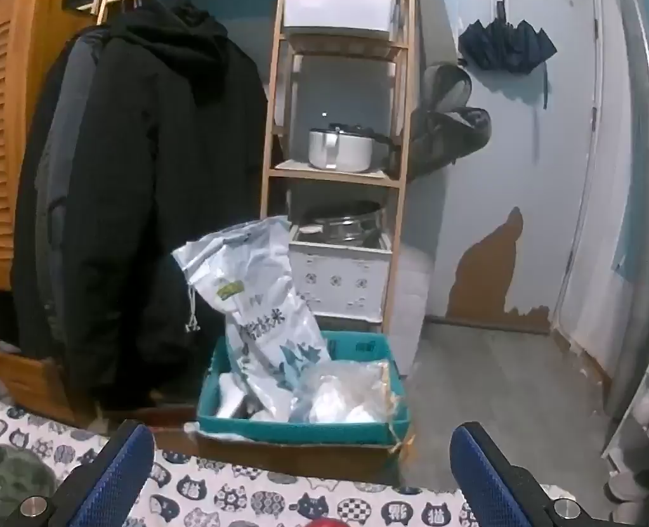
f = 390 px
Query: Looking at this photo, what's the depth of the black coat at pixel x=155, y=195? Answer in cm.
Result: From the lens, the black coat at pixel x=155, y=195 is about 64.8 centimeters away.
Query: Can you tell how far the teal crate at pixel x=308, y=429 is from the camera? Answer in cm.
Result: From where the picture was taken, the teal crate at pixel x=308, y=429 is about 57.0 centimeters away.
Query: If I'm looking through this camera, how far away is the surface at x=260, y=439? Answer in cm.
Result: The distance between the lens and the surface at x=260, y=439 is 57.2 centimeters.
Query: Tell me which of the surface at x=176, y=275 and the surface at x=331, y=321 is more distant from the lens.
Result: Of the surface at x=176, y=275 and the surface at x=331, y=321, the one farther from the camera is the surface at x=331, y=321.
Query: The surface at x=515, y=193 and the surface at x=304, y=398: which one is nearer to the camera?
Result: Checking the surface at x=515, y=193 against the surface at x=304, y=398, the one with less depth is the surface at x=304, y=398.
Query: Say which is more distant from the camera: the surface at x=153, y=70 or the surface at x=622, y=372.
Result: Between the surface at x=153, y=70 and the surface at x=622, y=372, the object deeper in the scene is the surface at x=622, y=372.
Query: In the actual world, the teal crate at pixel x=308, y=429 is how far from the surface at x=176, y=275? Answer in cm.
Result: The Euclidean distance from the teal crate at pixel x=308, y=429 to the surface at x=176, y=275 measures 36.2 centimeters.
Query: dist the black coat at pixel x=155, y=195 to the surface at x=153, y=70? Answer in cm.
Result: The black coat at pixel x=155, y=195 and the surface at x=153, y=70 sit about 24.5 centimeters from each other.
